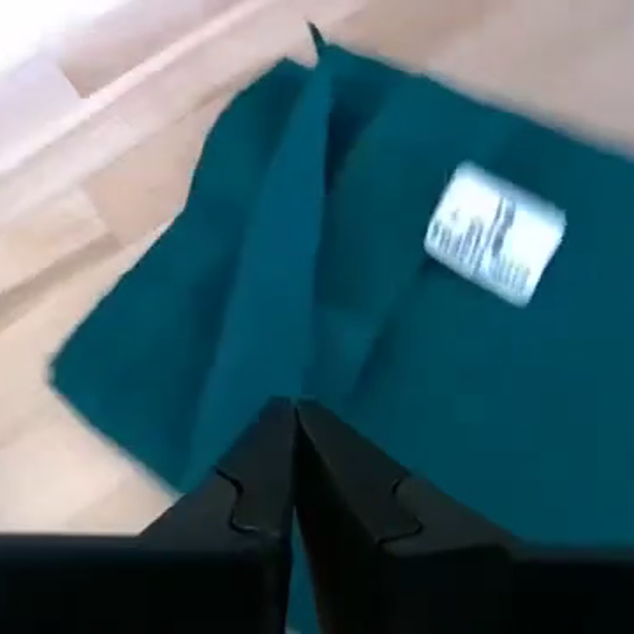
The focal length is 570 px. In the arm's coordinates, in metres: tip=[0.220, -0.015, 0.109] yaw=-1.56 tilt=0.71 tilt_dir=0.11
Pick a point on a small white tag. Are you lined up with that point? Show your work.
Small white tag: at (495, 231)
Where the gripper would land if it went straight down: (288, 482)
Offset right in the picture ≈ 0.089 m
Offset up in the picture ≈ 0.098 m
Picture right, in the arm's axes = (cos(yaw), sin(yaw)) = (cos(-1.56), sin(-1.56)) = (0.011, -1.000)
Picture up, in the arm's axes = (-sin(yaw), cos(yaw)) = (1.000, 0.011)
Move = offset right × picture right + offset up × picture up = 0.089 × (0.011, -1.000) + 0.098 × (1.000, 0.011) = (0.099, -0.088) m
New position = tip + move = (0.220, -0.015) + (0.099, -0.088) = (0.319, -0.103) m
Distance to move = √(0.099² + (-0.088)²) = 0.132 m
Lined up (within 0.02 m)? 0.132 ≥ 0.02, so no
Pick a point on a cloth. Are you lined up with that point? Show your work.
Cloth: at (538, 402)
Where the gripper would land if it went straight down: (288, 482)
Offset right in the picture ≈ 0.098 m
Offset up in the picture ≈ 0.028 m
Picture right, in the arm's axes = (cos(yaw), sin(yaw)) = (cos(-1.56), sin(-1.56)) = (0.011, -1.000)
Picture up, in the arm's axes = (-sin(yaw), cos(yaw)) = (1.000, 0.011)
Move = offset right × picture right + offset up × picture up = 0.098 × (0.011, -1.000) + 0.028 × (1.000, 0.011) = (0.029, -0.098) m
New position = tip + move = (0.220, -0.015) + (0.029, -0.098) = (0.249, -0.113) m
Distance to move = √(0.029² + (-0.098)²) = 0.102 m
Lined up (within 0.02 m)? 0.102 ≥ 0.02, so no
